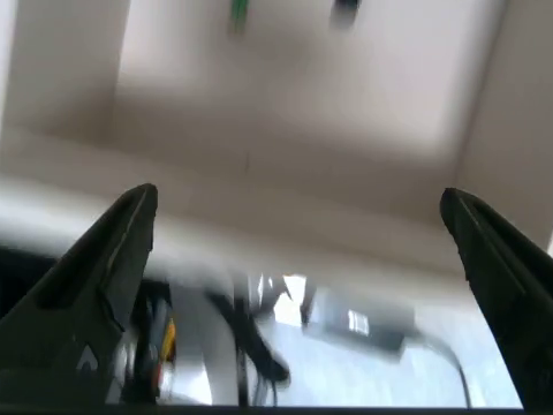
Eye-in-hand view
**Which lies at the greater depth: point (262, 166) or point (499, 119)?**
Point (262, 166) lies farther out.

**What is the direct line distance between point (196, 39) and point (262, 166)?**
They're about 124 mm apart.

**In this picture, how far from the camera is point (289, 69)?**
I'd say 331 mm.

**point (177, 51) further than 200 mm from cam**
yep

